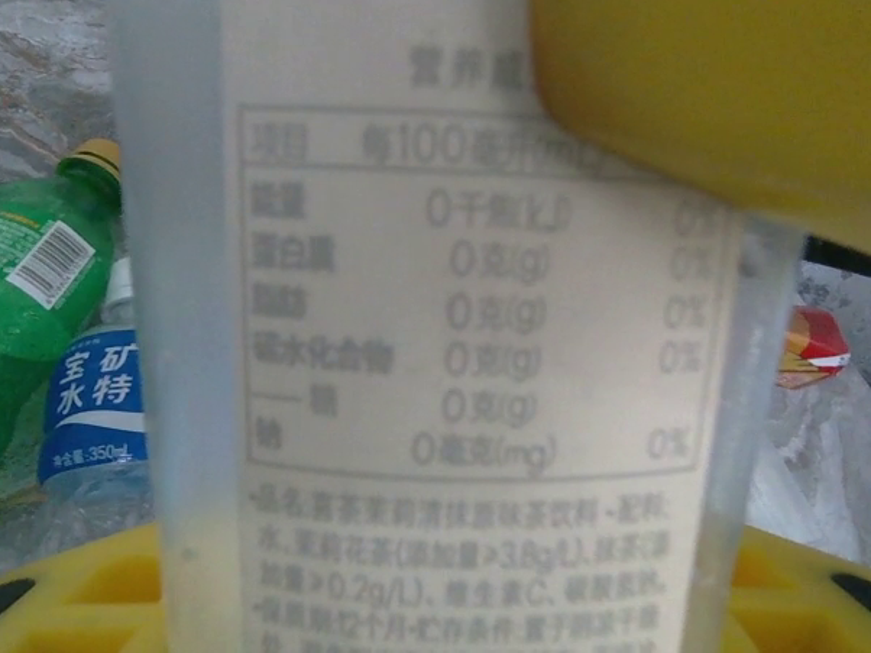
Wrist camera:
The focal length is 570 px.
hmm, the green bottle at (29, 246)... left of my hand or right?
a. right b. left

b. left

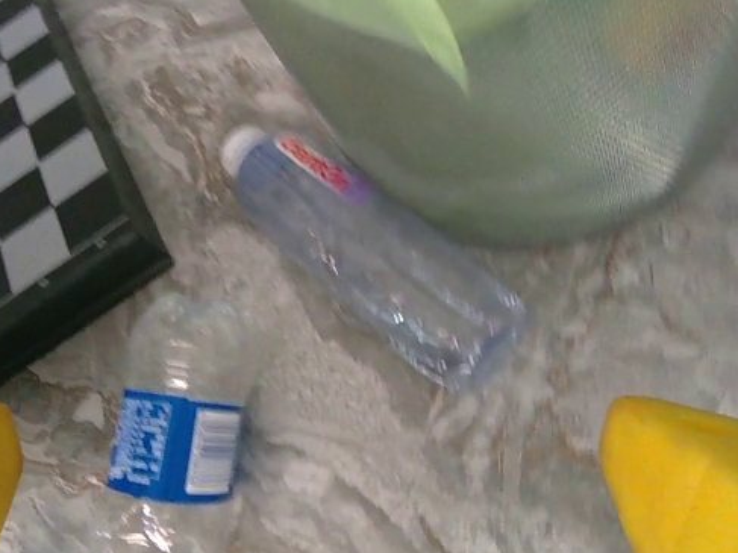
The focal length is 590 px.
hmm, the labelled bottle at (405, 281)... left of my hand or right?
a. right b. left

a. right

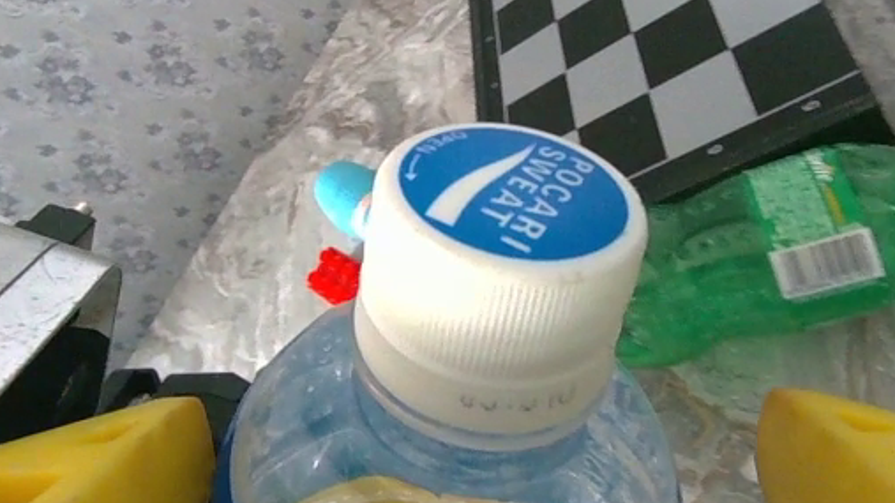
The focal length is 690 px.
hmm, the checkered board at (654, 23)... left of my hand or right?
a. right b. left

a. right

